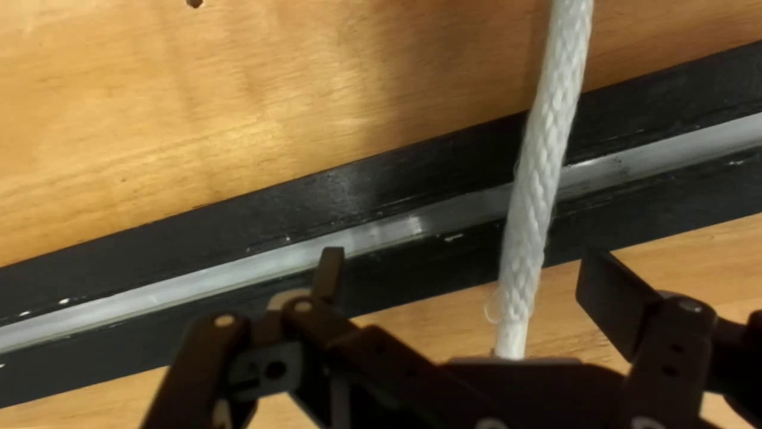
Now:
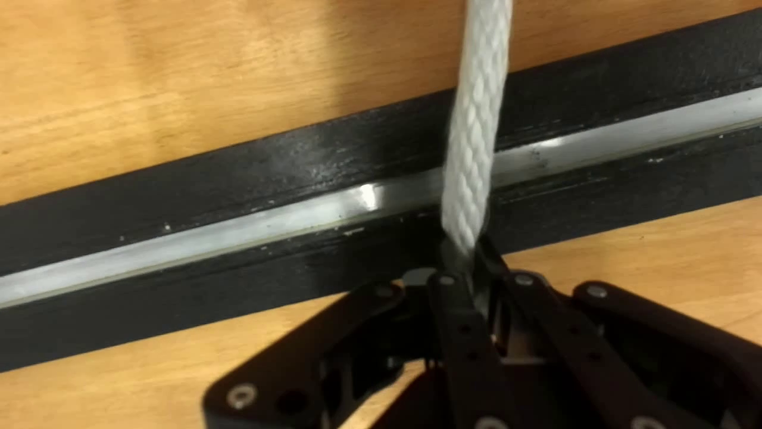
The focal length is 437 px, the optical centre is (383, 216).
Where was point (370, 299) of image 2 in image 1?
on the gripper
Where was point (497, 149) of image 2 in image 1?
[583, 157]
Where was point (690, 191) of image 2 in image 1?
out of view
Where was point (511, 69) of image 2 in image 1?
[586, 84]
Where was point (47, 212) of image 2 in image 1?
[184, 230]
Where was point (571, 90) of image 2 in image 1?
[653, 103]
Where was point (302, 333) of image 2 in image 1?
on the gripper
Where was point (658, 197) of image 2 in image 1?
[740, 196]
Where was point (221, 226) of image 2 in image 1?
[336, 237]
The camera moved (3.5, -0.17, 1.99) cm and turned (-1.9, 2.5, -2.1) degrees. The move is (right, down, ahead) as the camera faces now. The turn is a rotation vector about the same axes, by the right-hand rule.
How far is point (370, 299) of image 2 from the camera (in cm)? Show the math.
Same point in image 1: it moves with the camera, so can't triangulate
Estimated depth: about 11.6 cm
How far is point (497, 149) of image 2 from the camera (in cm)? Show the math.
Same point in image 1: (583, 157)
Lens distortion: small
With the camera's turn undone = (583, 157) rotated by (1.9, -2.5, 2.1) degrees = (563, 150)
Disparity in x = 563 - 497 = 66 px
Pixels from centre = 563 - 383 = 180 px
Depth = (focal length * move right - pixels from centre * move ahead) / disparity = (437 * 3.5 - 180 * 1.99) / 66 = (1529.5 - 358.2) / 66 = 1171.3 / 66 = 17.7 cm
